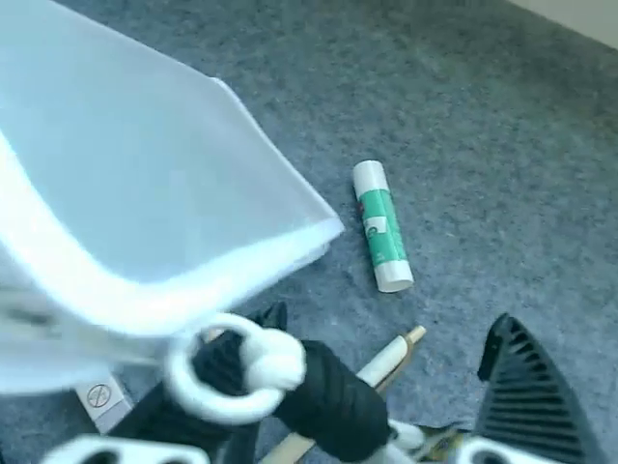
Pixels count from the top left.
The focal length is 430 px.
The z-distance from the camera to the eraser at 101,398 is 20.1 cm.
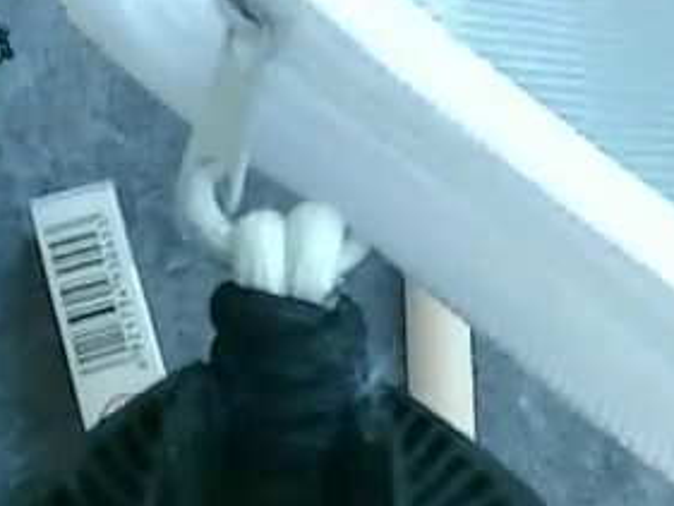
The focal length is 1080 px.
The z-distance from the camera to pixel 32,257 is 20.9 cm.
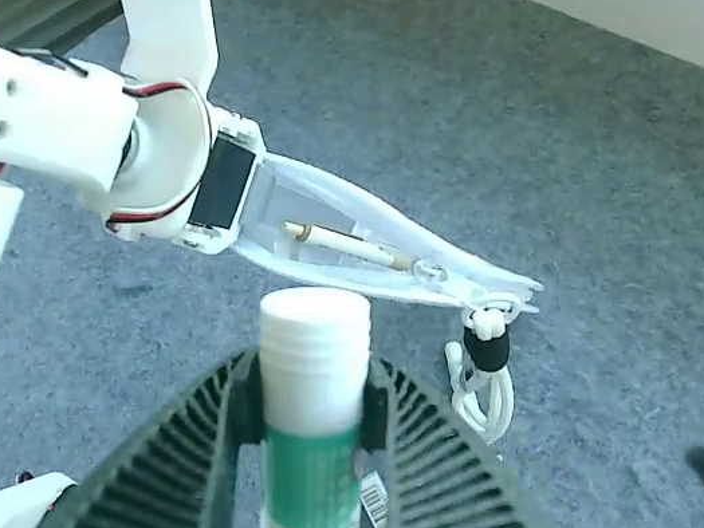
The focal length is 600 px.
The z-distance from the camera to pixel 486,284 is 23.3 cm.
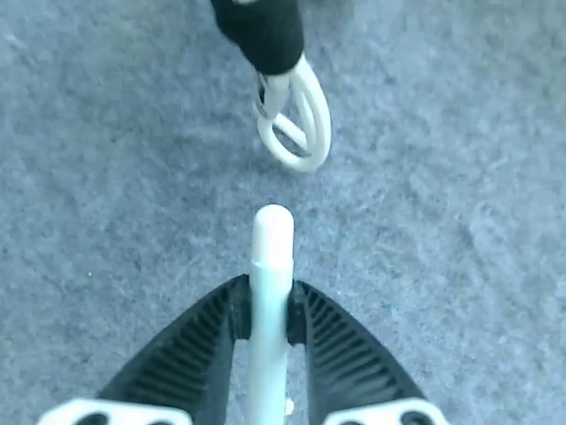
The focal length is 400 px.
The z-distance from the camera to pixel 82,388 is 18.1 cm.
